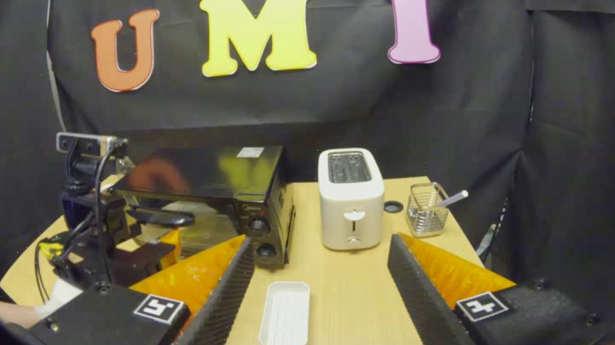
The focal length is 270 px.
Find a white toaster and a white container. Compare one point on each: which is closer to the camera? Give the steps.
White toaster: pixel (351, 180), depth ≈ 48.6 cm
White container: pixel (282, 335), depth ≈ 29.8 cm
Compare the depths: 29.8 < 48.6
Answer: white container
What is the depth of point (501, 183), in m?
0.789
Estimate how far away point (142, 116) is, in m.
0.790
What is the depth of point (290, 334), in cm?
29.8
